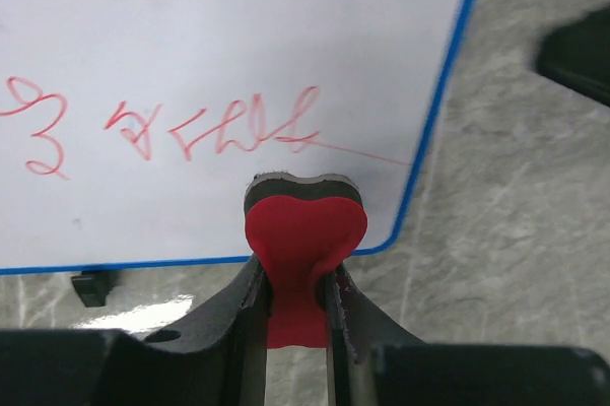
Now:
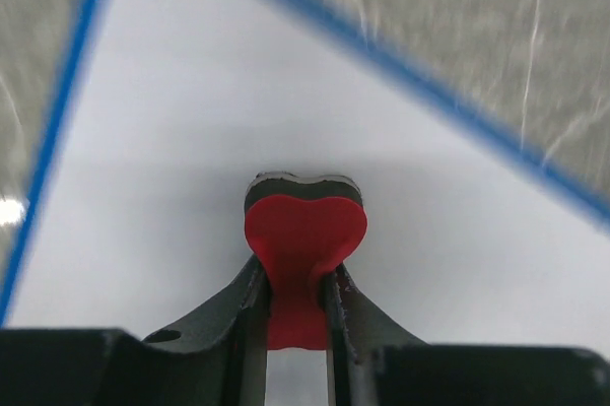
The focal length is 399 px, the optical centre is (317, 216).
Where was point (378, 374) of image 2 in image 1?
on the gripper
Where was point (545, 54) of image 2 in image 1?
out of view
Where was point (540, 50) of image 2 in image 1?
out of view
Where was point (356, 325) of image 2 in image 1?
on the gripper
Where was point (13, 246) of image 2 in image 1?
out of view
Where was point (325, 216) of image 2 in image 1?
moved
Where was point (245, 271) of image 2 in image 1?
on the gripper
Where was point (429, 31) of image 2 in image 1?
out of view
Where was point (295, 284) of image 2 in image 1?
moved
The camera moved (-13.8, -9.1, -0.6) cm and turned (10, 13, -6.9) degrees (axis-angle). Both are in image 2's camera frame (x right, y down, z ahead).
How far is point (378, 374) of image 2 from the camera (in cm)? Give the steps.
Same point in image 1: it moves with the camera, so can't triangulate
Depth: about 3.7 cm
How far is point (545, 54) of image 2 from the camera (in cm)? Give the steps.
Same point in image 1: out of view, so can't triangulate
Depth: about 35.9 cm
